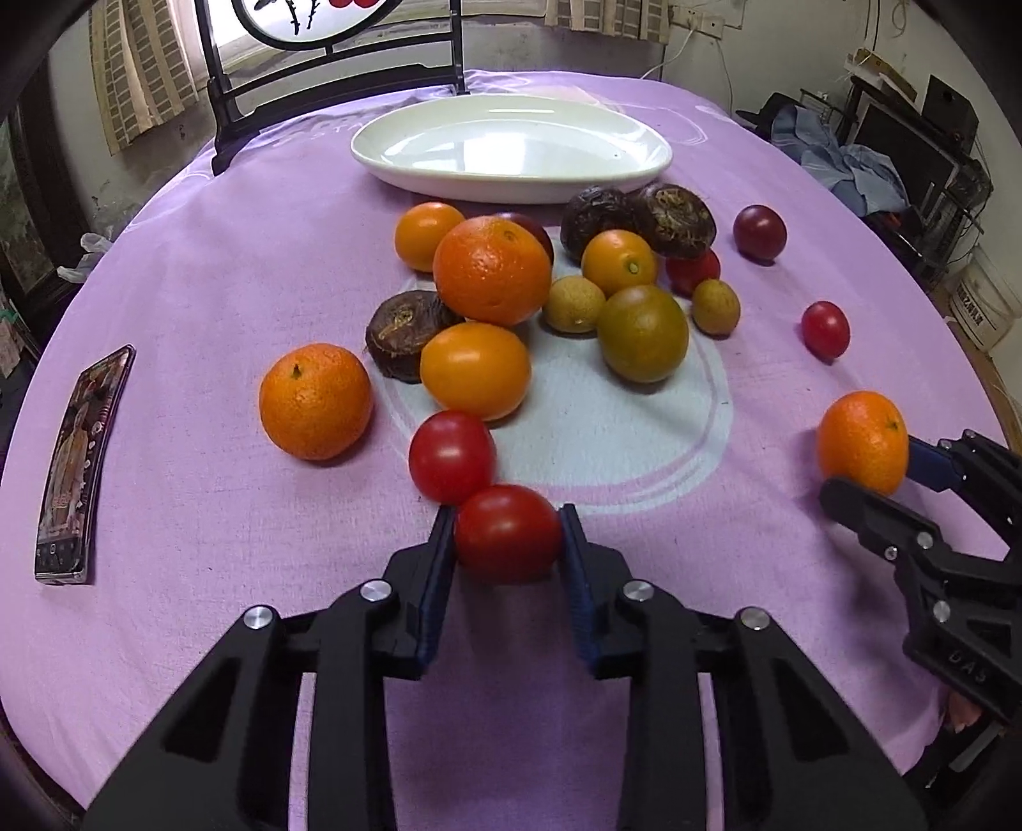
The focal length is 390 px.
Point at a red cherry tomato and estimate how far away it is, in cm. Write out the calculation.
Position in the image: (507, 533)
Opposite edges: (455, 534), (561, 534)
Apparent size = 561 − 455 = 106 px
Real size ≈ 2.9 cm
Depth = focal length × real size / apparent size = 390 × 2.9 / 106 = 10.7 cm
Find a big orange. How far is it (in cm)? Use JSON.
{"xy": [492, 270], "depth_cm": 12.3}
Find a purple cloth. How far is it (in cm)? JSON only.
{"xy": [191, 498], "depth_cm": 12.8}
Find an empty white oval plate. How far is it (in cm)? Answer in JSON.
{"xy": [511, 149], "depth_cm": 27.7}
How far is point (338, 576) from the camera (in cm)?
11.7
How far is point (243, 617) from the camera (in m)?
0.063
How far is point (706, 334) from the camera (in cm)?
17.4
